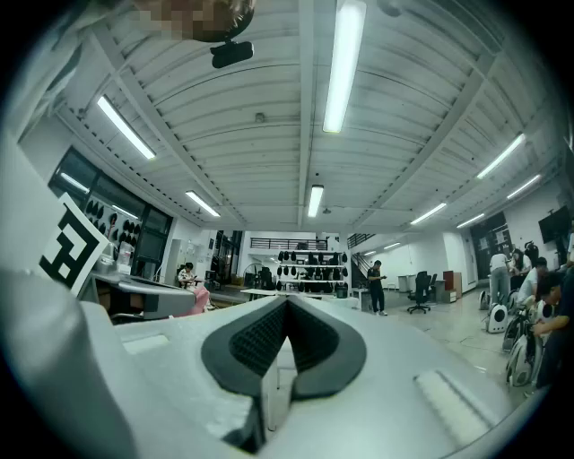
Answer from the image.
Question: Does the spot at pixel (x=216, y=182) lie farther from the camera than the spot at pixel (x=403, y=186)?
Answer: Yep

Question: The spot at pixel (x=285, y=192) closer than the spot at pixel (x=227, y=168)?
Answer: Nope

Question: From the spot at pixel (x=403, y=186), how far is the spot at pixel (x=177, y=230)? Roughly is fine.
Answer: distance from the spot at pixel (x=403, y=186) to the spot at pixel (x=177, y=230) is roughly 603 centimeters

Question: Which has the lower depth value, the spot at pixel (x=357, y=305) or the spot at pixel (x=177, y=230)?
Answer: In the comparison between the spot at pixel (x=357, y=305) and the spot at pixel (x=177, y=230), the closer to the camera is the spot at pixel (x=357, y=305).

Question: Depth of the spot at pixel (x=247, y=213) from the viewer? Roughly is fine.
Answer: The image puts the spot at pixel (x=247, y=213) at a depth of 408 centimeters.

Question: Determine the distance from the spot at pixel (x=357, y=305) to the spot at pixel (x=247, y=213). Roughly is fine.
Answer: The real-world distance between the spot at pixel (x=357, y=305) and the spot at pixel (x=247, y=213) is approximately 381 centimeters.

